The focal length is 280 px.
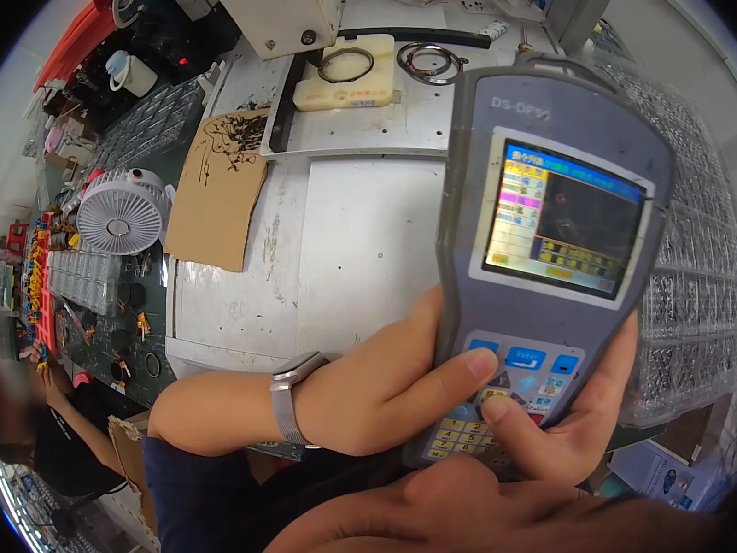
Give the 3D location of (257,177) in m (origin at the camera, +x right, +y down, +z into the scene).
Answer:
(-0.100, -0.090, 0.232)

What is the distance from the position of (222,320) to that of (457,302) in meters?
0.209

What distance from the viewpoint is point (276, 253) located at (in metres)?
0.231

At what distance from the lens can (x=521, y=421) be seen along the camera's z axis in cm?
10.7

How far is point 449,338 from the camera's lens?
120mm

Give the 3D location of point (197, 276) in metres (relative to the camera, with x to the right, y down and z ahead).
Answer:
(-0.166, -0.001, 0.239)

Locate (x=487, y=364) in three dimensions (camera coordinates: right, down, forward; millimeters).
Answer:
(52, 38, 111)

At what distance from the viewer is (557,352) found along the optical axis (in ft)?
0.346

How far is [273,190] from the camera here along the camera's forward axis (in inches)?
9.30

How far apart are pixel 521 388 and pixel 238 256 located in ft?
0.764

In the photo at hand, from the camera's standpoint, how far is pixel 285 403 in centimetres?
13.9

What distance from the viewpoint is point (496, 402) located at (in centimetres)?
11.9

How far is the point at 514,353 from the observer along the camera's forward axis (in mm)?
113

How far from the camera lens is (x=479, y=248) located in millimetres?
101
